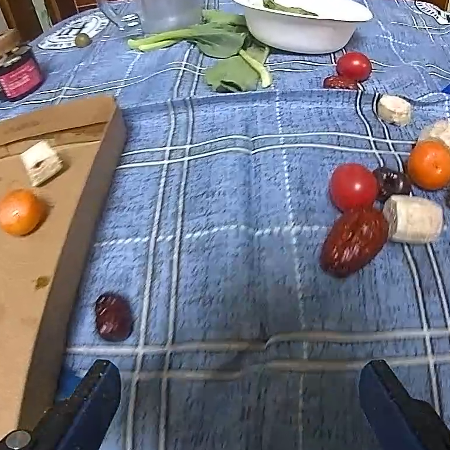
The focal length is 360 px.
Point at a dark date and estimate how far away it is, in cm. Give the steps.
Pixel: (112, 316)
Opposite edges: (112, 291), (115, 342)
Apparent size = √((115 - 112)² + (342 - 291)²) = 51 px
True size ≈ 2.7 cm
Depth = focal length × true size / apparent size = 360 × 2.7 / 51 = 19.1 cm
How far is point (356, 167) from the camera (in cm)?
20.0
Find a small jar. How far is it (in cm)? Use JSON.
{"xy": [19, 74], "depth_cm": 32.7}
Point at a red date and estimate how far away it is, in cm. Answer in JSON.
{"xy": [351, 242], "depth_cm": 18.0}
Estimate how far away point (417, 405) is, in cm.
8.0
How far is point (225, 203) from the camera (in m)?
0.222
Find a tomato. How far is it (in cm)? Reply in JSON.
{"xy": [353, 185], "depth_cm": 19.6}
